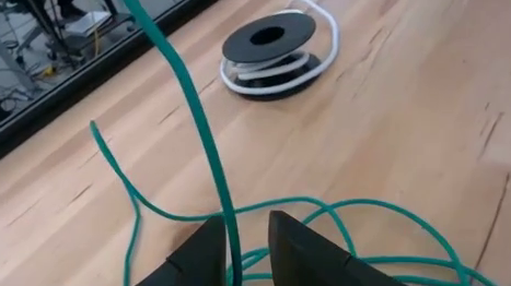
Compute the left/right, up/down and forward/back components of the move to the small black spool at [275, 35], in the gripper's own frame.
Right 0.034 metres, up 0.061 metres and forward 0.184 metres
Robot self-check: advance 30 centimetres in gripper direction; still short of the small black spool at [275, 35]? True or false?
False
